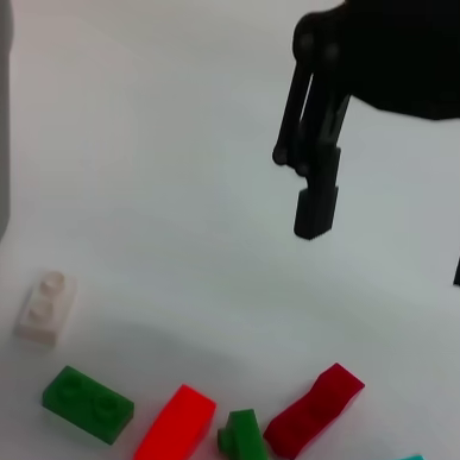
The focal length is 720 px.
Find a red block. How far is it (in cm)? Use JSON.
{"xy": [306, 418], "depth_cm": 27.8}
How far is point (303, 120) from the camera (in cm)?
23.7
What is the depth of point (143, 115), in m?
0.402
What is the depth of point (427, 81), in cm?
20.3
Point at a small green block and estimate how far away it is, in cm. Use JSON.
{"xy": [102, 413], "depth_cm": 26.3}
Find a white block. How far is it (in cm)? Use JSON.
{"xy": [46, 308], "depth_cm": 29.2}
